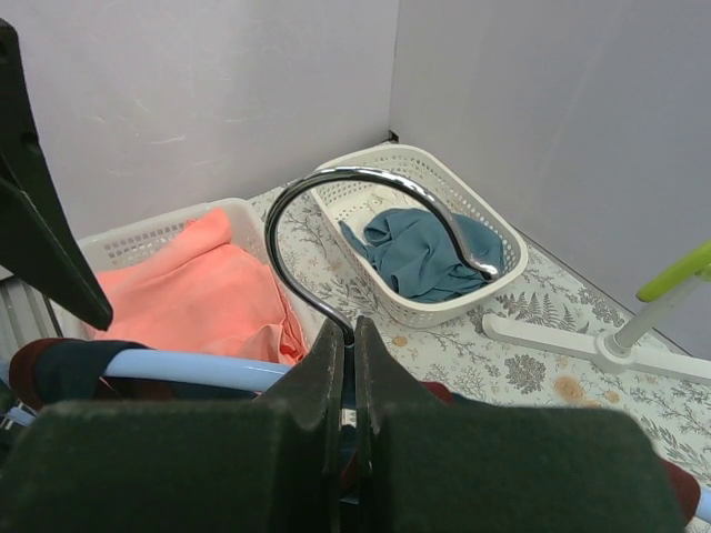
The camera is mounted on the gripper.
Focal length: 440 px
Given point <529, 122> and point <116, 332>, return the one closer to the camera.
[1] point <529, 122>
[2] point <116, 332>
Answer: [2] point <116, 332>
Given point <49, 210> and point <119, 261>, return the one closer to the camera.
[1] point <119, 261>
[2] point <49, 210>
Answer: [2] point <49, 210>
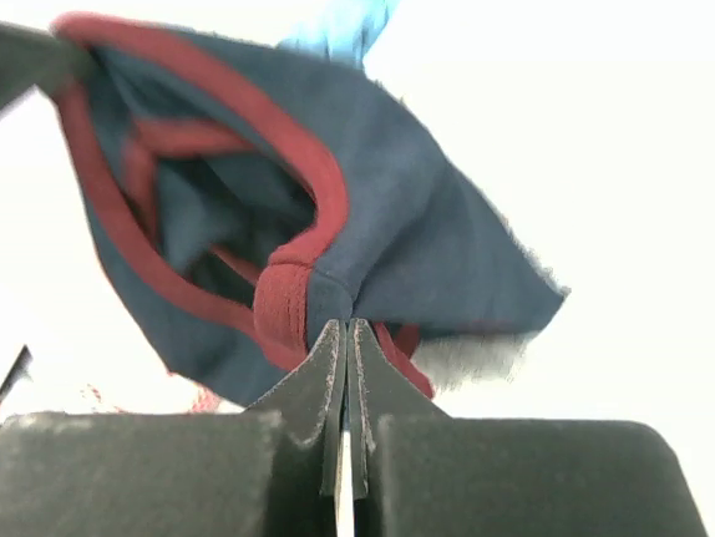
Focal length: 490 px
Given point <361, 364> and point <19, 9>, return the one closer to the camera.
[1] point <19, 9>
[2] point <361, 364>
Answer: [2] point <361, 364>
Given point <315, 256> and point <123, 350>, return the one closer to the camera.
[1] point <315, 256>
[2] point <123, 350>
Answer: [1] point <315, 256>
